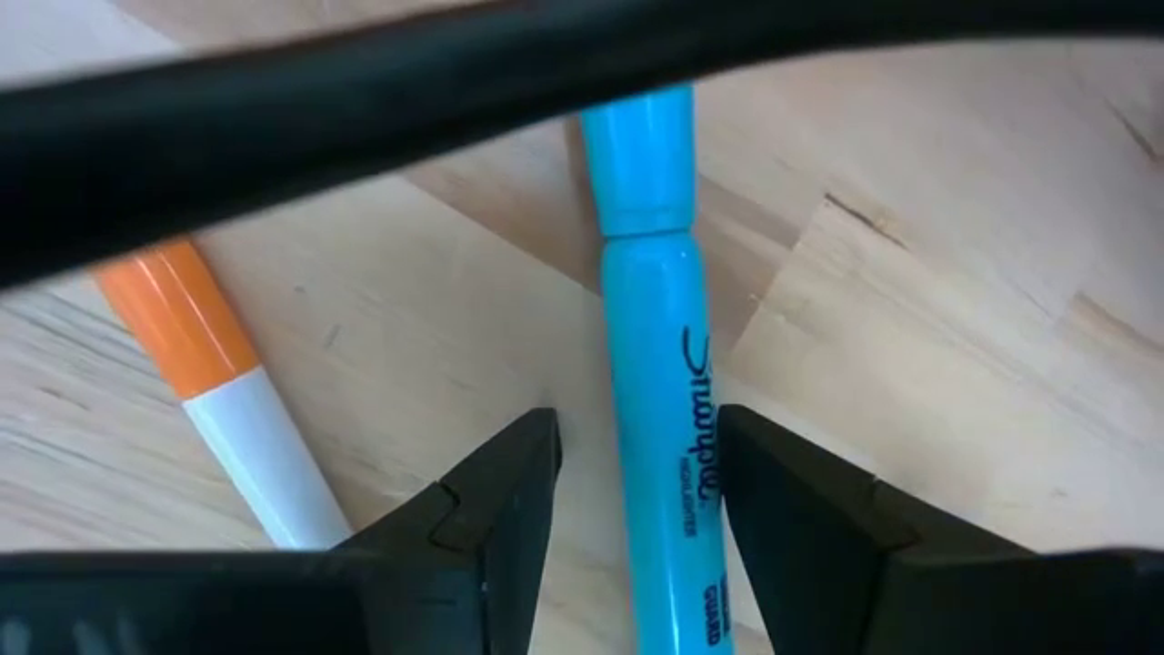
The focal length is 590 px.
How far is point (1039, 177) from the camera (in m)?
0.113
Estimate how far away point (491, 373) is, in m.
0.104
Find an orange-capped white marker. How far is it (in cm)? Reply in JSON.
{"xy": [217, 393], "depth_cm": 9.3}
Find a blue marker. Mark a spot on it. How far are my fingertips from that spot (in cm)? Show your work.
Where the fingertips would meet: pixel (640, 436), depth ≈ 11.0 cm
Blue marker: pixel (659, 381), depth ≈ 9.3 cm
Forward = object depth − fingertip depth = 9.3 − 11.0 = -1.7 cm
Right of the fingertips ≈ 0.1 cm
Down from the fingertips ≈ -1.1 cm
Straight-line distance = √(forward² + right² + down²) = √((-1.7)² + 0.1² + (-1.1)²) = 2.0 cm
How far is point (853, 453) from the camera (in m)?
0.116
